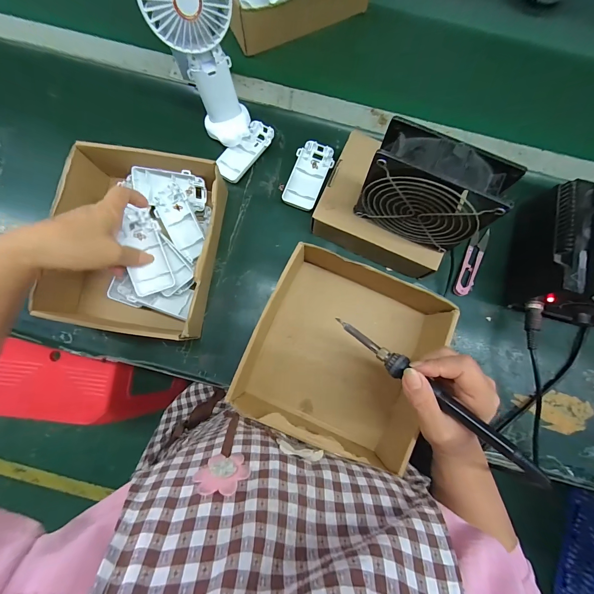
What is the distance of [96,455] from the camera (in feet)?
3.64

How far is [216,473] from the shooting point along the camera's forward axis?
21.9 centimetres

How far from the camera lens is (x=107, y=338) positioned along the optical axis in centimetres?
39.2

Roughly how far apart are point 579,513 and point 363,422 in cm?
118.9

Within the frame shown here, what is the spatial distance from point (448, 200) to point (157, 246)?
31.7cm

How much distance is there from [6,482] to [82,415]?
0.83m

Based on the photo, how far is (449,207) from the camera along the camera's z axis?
0.902ft

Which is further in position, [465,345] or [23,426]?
[23,426]

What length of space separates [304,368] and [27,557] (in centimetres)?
27.4

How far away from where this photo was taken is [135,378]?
2.333 ft

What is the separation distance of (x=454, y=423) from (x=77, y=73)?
645mm

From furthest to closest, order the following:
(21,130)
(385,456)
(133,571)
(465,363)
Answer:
(21,130), (385,456), (465,363), (133,571)

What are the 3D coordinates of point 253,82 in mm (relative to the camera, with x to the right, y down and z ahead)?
(-63, -313, 439)

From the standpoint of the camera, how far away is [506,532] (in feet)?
0.99

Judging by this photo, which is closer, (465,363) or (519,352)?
(465,363)

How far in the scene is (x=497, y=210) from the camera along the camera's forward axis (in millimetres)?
248

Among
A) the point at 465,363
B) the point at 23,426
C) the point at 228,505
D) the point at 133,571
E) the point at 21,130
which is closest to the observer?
the point at 133,571

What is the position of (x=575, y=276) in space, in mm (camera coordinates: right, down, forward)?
(295, -22, 318)

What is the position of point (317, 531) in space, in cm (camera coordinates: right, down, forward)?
(1.5, 16.6, 21.2)

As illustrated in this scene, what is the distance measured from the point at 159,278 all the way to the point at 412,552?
1.128 ft

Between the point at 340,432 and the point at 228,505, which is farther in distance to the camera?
the point at 340,432

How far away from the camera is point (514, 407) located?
389 mm

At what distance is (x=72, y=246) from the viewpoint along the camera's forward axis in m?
0.27
